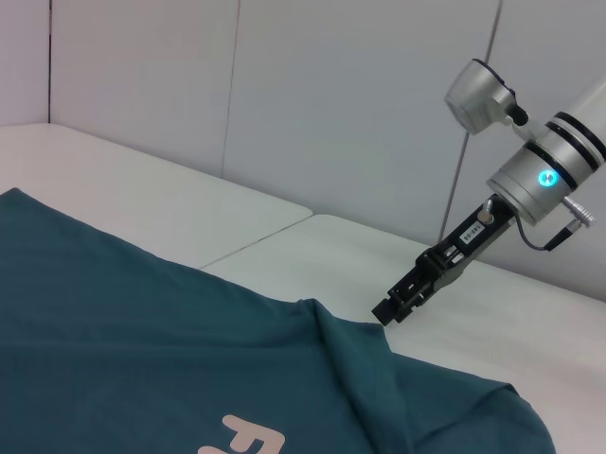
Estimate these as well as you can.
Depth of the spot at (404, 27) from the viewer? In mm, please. Measured from the camera, the spot at (404, 27) is 791 mm away.
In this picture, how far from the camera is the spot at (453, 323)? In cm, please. The camera sees the spot at (453, 323) at a depth of 60.5 cm.
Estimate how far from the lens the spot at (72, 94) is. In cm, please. Measured from the camera, the spot at (72, 94) is 105.9 cm away.
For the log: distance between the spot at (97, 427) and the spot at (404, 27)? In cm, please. The vector from the spot at (97, 427) to the spot at (404, 27) has a length of 64.2 cm.
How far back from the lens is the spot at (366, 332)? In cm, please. The distance between the lens and the spot at (366, 332) is 53.8 cm.
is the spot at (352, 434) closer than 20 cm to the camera no
